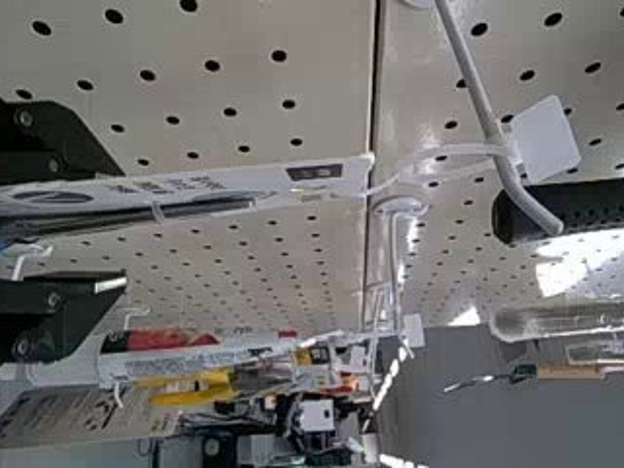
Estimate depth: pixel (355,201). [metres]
0.292 m

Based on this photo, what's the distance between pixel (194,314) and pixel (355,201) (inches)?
12.1 in

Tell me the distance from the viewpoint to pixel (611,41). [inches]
7.2 in

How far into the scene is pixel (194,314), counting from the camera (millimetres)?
512 mm

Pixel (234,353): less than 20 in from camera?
Yes

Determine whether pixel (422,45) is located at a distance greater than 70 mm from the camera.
Yes

